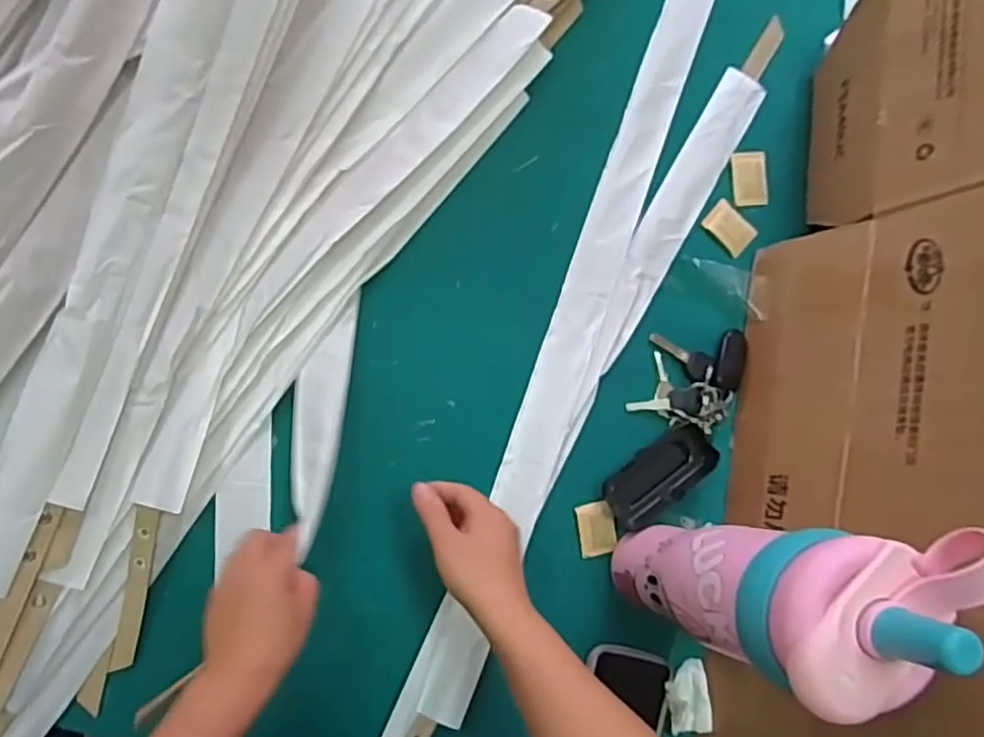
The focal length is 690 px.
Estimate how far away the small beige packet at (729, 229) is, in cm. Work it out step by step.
Endpoints: (710, 210), (748, 247)
Actual size ≈ 5.0 cm
Size in pixels = √((748 − 710)² + (247 − 210)²) = 53 px
Depth = focal length × actual size / size in pixels = 690 × 5.0 / 53 = 65.1 cm
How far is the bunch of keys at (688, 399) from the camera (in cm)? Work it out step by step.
Endpoints: (625, 404), (732, 404)
Actual size ≈ 9.6 cm
Size in pixels = 732 − 625 = 107 px
Depth = focal length × actual size / size in pixels = 690 × 9.6 / 107 = 61.9 cm
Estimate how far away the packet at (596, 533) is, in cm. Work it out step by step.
Endpoints: (592, 501), (601, 557)
Actual size ≈ 5.0 cm
Size in pixels = √((601 − 592)² + (557 − 501)²) = 57 px
Depth = focal length × actual size / size in pixels = 690 × 5.0 / 57 = 60.5 cm
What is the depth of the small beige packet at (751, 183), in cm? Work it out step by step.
Endpoints: (747, 151), (751, 208)
Actual size ≈ 5.4 cm
Size in pixels = √((751 − 747)² + (208 − 151)²) = 57 px
Depth = focal length × actual size / size in pixels = 690 × 5.4 / 57 = 65.4 cm
